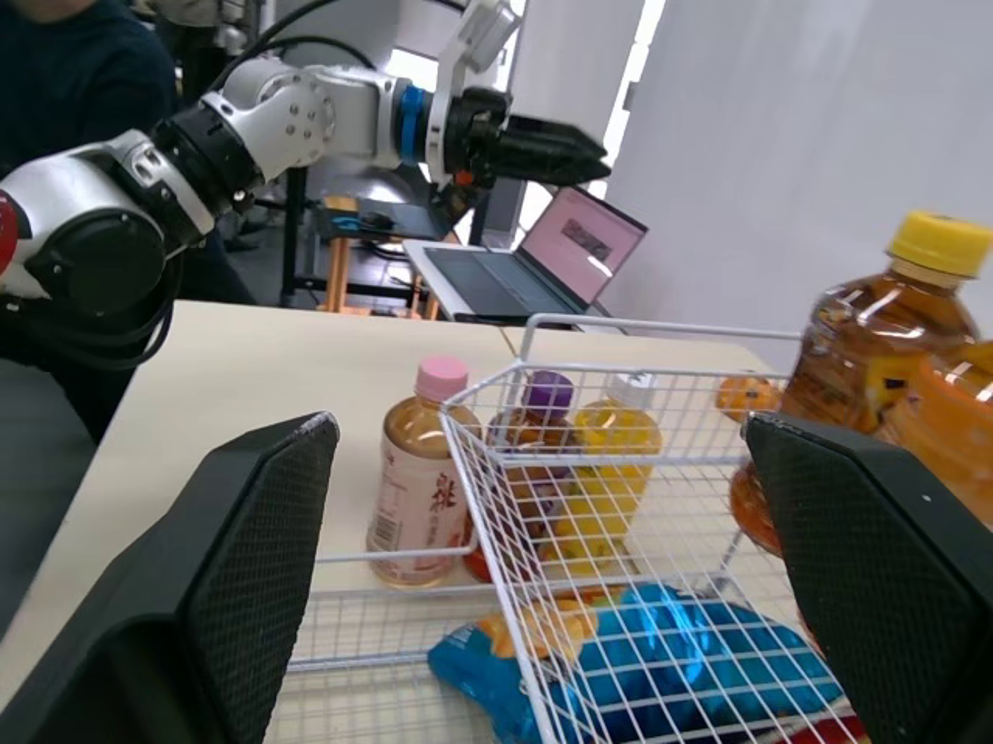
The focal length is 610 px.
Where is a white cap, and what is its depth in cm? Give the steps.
Pixel: (632, 391)
Endpoints: (607, 392), (653, 392)
Size in pixels = 653 - 607 = 46 px
Real size ≈ 3.0 cm
Depth = focal length · real size / size in pixels = 610 · 3.0 / 46 = 39.8 cm
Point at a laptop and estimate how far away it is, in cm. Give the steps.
Pixel: (584, 239)
Endpoints: (465, 298), (638, 222)
Size in pixels = √((638 - 465)² + (298 - 222)²) = 189 px
Real size ≈ 34.7 cm
Depth = focal length · real size / size in pixels = 610 · 34.7 / 189 = 112.0 cm
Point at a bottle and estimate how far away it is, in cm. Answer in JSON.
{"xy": [422, 510], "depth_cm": 36.8}
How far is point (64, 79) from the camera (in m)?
0.852
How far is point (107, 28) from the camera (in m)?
0.848
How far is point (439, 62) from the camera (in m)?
0.358
